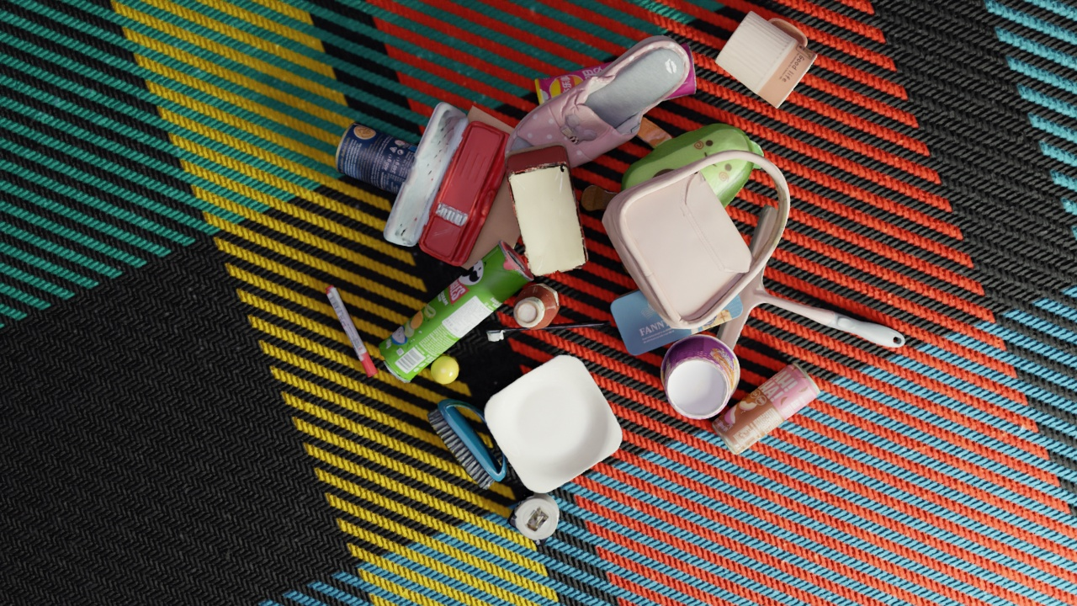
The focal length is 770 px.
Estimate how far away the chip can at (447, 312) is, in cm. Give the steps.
Edge pixels: (387, 367), (521, 257)
Actual span across the view ≈ 24.4 cm
Span in pixels = sqrt((521 - 387)^2 + (367 - 257)^2) = 173 px
Depth = focal length * actual span / span in pixels = 770 * 24.4 / 173 = 108.6 cm
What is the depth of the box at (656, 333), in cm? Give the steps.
Edge pixels: (622, 339), (738, 295)
Actual span across the view ≈ 17.3 cm
Span in pixels = sqrt((738 - 622)^2 + (339 - 295)^2) = 124 px
Depth = focal length * actual span / span in pixels = 770 * 17.3 / 124 = 107.4 cm
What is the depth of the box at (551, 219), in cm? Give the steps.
Edge pixels: (533, 147), (559, 272)
Actual span across the view ≈ 17.0 cm
Span in pixels = sqrt((559 - 533)^2 + (272 - 147)^2) = 128 px
Depth = focal length * actual span / span in pixels = 770 * 17.0 / 128 = 102.3 cm
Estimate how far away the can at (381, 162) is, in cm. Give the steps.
Edge pixels: (339, 143), (409, 171)
Actual span across the view ≈ 10.6 cm
Span in pixels = sqrt((409 - 339)^2 + (171 - 143)^2) = 75 px
Depth = focal length * actual span / span in pixels = 770 * 10.6 / 75 = 108.8 cm
